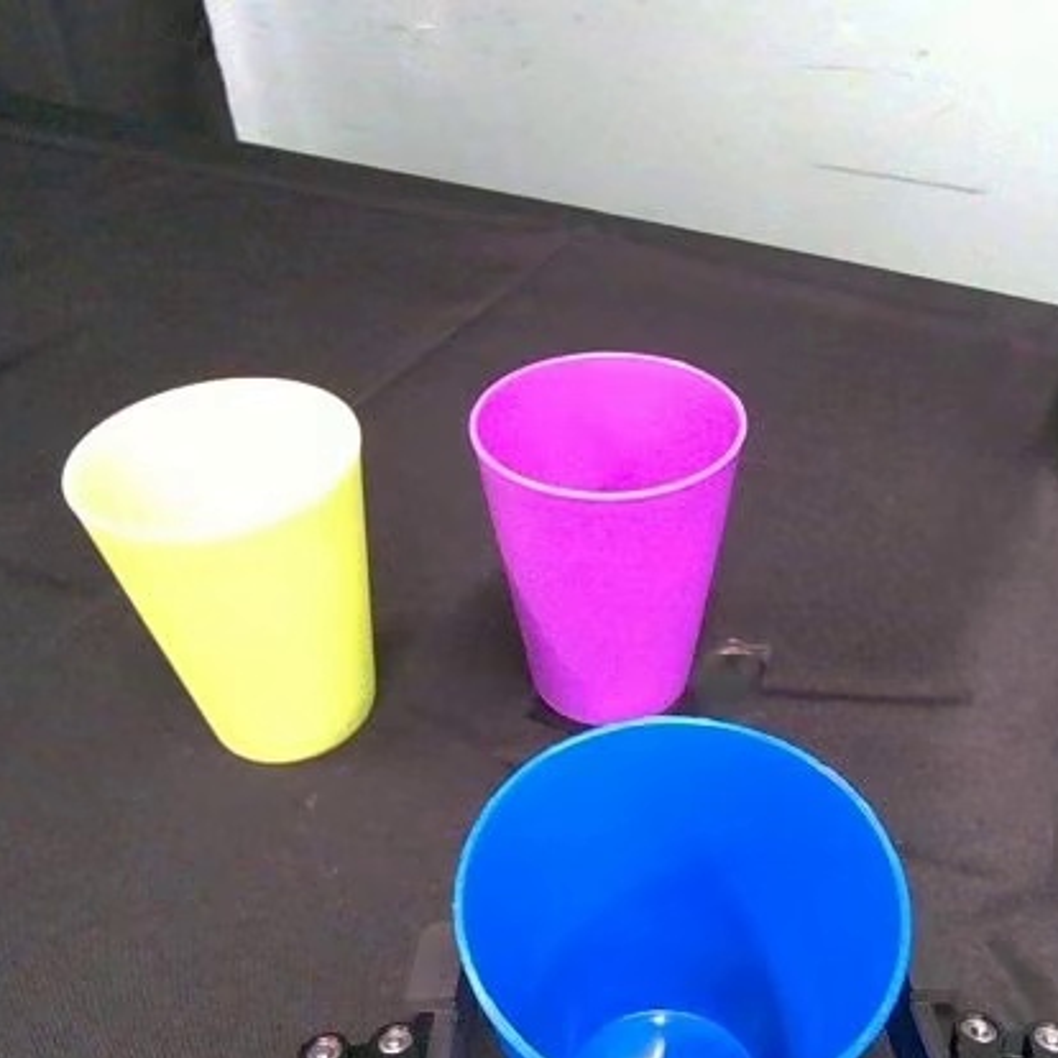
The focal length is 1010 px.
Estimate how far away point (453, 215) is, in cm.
53.4
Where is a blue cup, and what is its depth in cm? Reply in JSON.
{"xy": [686, 895], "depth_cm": 18.0}
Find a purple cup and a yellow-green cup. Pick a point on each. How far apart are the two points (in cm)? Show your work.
Purple cup: pixel (606, 448), depth ≈ 27.0 cm
Yellow-green cup: pixel (221, 497), depth ≈ 25.5 cm
Offset in the image plane ≈ 9.9 cm
Depth offset = 27.0 - 25.5 = 1.5 cm
Distance = sqrt(offset in the image plane^2 + depth offset^2) = sqrt(9.9^2 + 1.5^2) = 10.0 cm
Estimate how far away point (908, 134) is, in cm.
68.6
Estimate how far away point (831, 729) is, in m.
0.272
